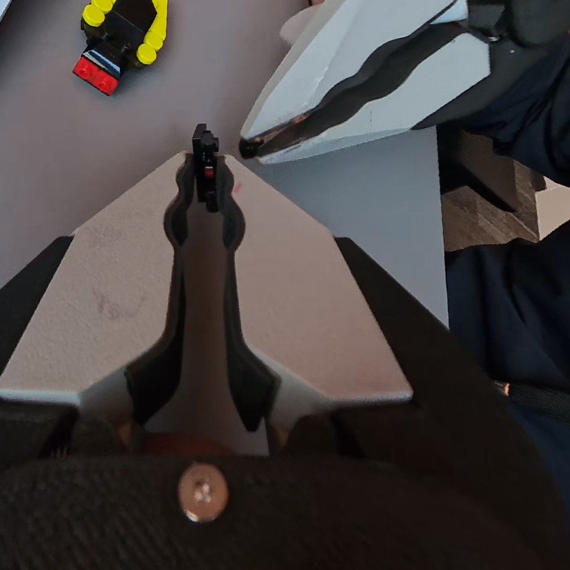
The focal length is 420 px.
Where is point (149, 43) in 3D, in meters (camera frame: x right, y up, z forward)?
(-0.055, 0.097, 0.149)

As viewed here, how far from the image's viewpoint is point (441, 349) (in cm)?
8.1

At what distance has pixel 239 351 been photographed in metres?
0.07

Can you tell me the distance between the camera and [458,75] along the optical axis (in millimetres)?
171

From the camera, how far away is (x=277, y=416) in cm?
7.9

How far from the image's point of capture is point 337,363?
0.07 metres

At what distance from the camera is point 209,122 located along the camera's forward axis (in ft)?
0.59

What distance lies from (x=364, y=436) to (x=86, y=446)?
0.04 meters

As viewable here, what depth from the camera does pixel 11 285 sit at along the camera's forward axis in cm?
7.6

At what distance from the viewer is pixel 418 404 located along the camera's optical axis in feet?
0.24

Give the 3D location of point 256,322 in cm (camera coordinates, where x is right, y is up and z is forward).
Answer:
(-0.6, -0.6, 7.9)

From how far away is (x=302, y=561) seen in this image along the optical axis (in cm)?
5.3

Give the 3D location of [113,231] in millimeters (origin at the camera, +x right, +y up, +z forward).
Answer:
(-40, 12, 91)
